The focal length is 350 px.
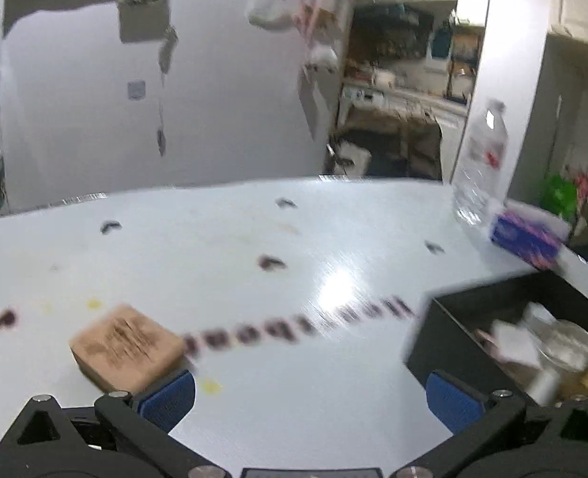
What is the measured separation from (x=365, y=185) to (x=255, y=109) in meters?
0.60

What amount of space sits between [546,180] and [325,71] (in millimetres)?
1473

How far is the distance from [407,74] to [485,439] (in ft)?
11.08

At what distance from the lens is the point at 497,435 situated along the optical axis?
0.06m

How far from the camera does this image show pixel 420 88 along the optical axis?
2747 millimetres

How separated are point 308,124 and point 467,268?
896 millimetres

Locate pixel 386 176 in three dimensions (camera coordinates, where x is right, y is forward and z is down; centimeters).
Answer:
(33.2, 124.7, -23.5)

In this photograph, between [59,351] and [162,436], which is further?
[59,351]

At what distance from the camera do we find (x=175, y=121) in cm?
102.2

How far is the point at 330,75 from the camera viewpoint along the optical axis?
111.1 centimetres

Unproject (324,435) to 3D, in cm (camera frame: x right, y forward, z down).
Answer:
(1.9, 20.1, 12.5)

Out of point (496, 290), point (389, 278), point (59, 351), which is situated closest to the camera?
point (59, 351)

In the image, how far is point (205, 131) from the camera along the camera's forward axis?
1.07 meters

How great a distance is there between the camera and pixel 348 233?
0.47 meters

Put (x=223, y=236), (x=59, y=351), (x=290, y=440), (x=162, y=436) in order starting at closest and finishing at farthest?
(x=162, y=436) → (x=290, y=440) → (x=59, y=351) → (x=223, y=236)

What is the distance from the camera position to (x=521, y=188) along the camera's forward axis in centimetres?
163.0

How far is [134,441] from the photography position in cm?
6.4

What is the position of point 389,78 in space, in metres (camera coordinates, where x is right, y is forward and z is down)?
(0.747, 2.593, -1.329)

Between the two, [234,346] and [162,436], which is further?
[234,346]

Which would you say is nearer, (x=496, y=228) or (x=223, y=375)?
(x=223, y=375)

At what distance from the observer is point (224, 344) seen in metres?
0.27

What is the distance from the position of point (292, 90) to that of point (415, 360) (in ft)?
3.43

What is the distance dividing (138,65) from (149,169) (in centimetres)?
33.8
